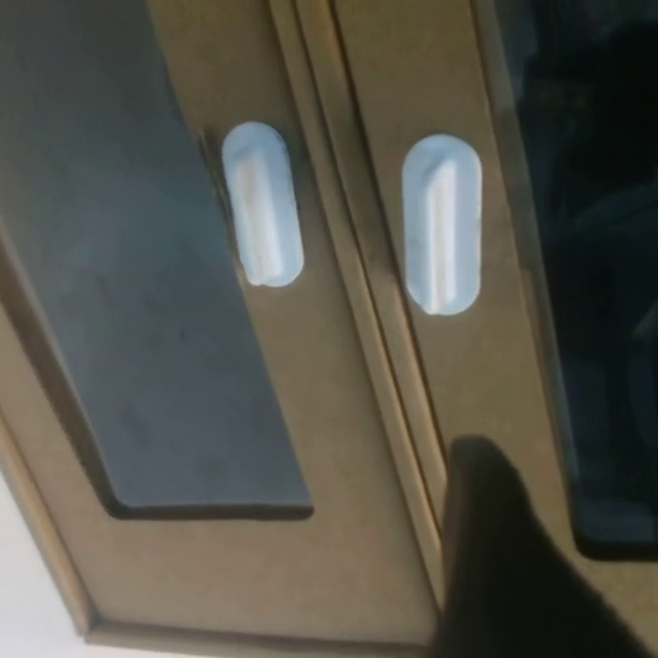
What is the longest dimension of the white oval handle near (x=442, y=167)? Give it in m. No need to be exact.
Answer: It's about 0.04 m long.
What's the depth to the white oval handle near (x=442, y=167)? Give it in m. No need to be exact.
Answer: Maybe 0.16 m.
